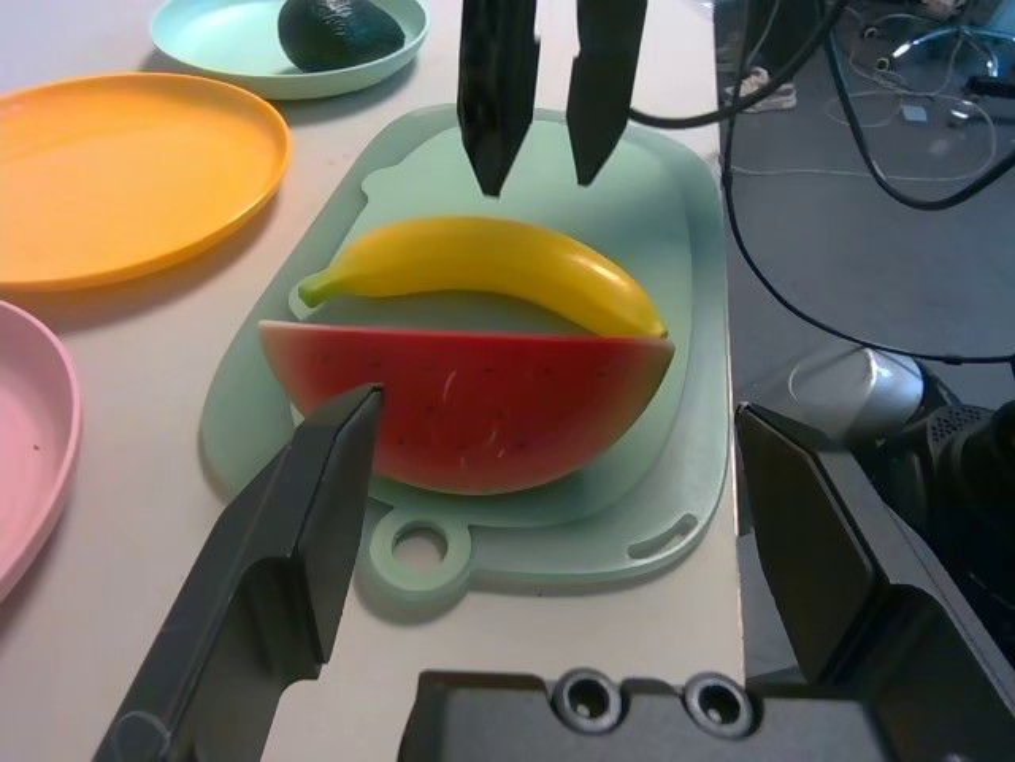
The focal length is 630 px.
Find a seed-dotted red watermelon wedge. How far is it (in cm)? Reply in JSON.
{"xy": [487, 413], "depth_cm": 19.5}
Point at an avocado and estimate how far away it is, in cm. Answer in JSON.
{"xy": [325, 35], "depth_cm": 42.2}
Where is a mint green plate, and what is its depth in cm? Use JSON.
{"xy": [224, 40], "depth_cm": 47.7}
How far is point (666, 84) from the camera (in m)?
0.485
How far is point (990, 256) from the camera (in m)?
1.710
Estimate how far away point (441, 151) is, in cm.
39.0
